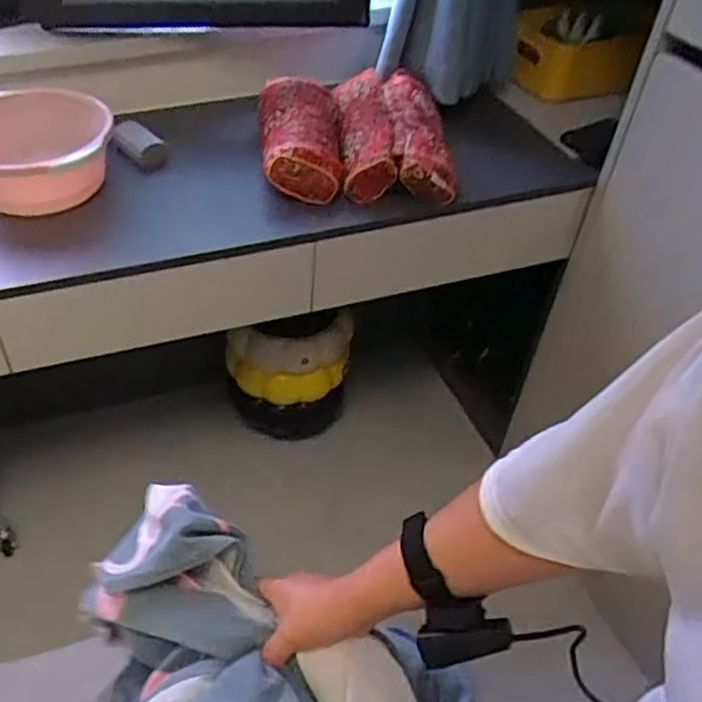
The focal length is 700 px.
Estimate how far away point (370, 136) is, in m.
1.185
